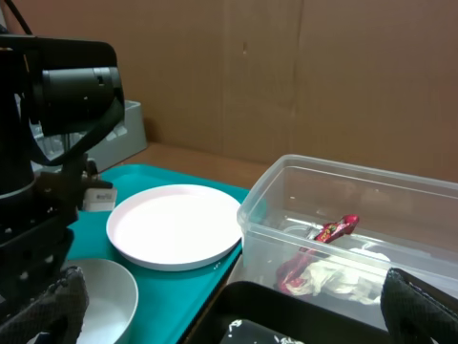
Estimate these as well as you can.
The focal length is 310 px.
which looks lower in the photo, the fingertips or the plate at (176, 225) the fingertips
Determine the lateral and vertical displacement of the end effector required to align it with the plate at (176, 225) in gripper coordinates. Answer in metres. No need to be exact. 0.08 to the left; 0.18 down
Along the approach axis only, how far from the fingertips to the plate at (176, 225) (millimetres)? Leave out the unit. 287
